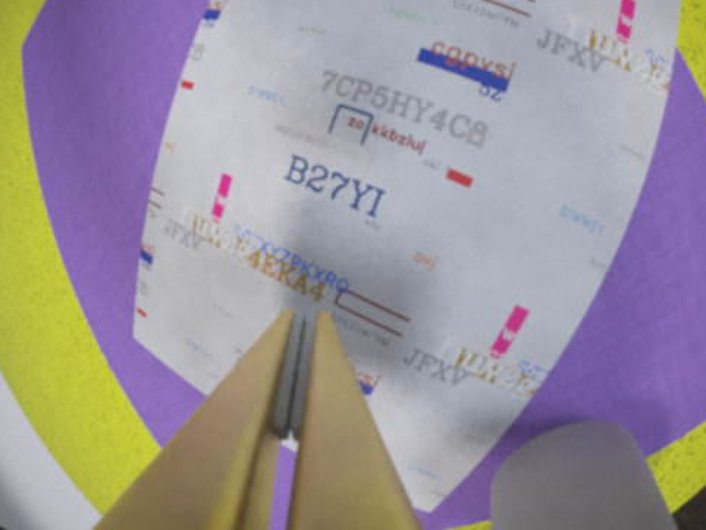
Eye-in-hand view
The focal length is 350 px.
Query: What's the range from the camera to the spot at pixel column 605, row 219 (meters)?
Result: 0.104 meters
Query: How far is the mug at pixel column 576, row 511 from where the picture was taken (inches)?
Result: 3.2 inches
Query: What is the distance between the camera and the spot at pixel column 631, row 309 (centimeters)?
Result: 10.7 centimeters
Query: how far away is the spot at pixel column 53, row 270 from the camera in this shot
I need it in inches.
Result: 8.8 inches
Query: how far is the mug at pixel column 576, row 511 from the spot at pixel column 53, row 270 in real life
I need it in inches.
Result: 14.6 inches
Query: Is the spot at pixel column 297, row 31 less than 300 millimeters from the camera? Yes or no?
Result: Yes
